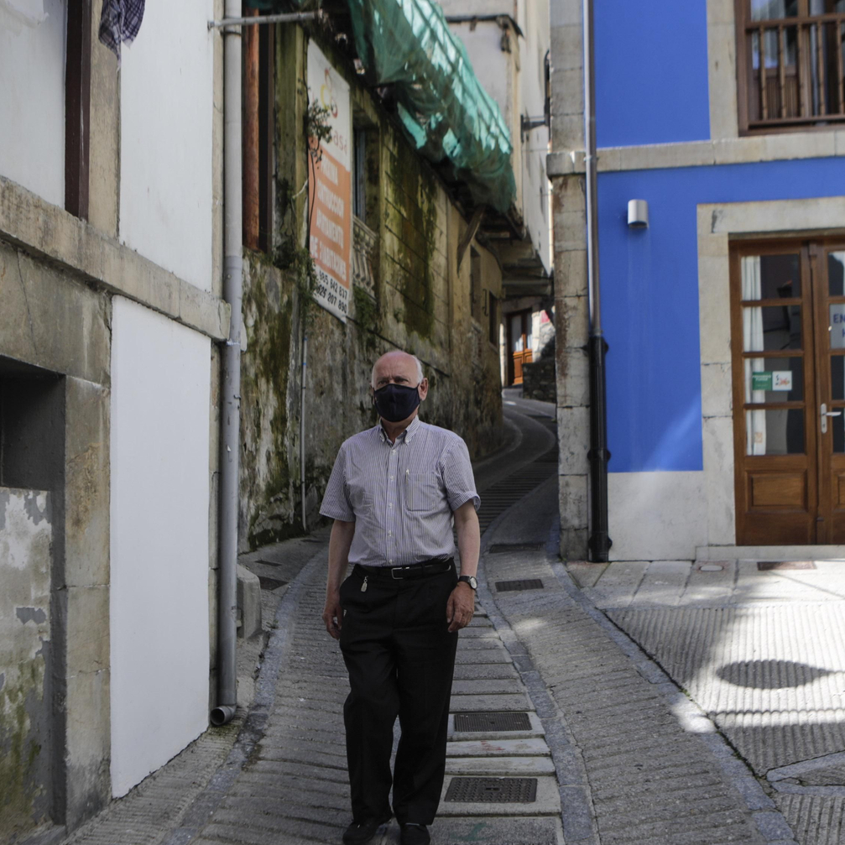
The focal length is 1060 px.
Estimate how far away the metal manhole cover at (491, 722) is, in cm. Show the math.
Opposite edges: (452, 722), (529, 720)
Physical span ≈ 35.6 cm
Apparent span = √((529 - 452)² + (722 - 720)²) = 77 px
Depth = focal length × physical span / apparent span = 1060 × 35.6 / 77 = 490.1 cm
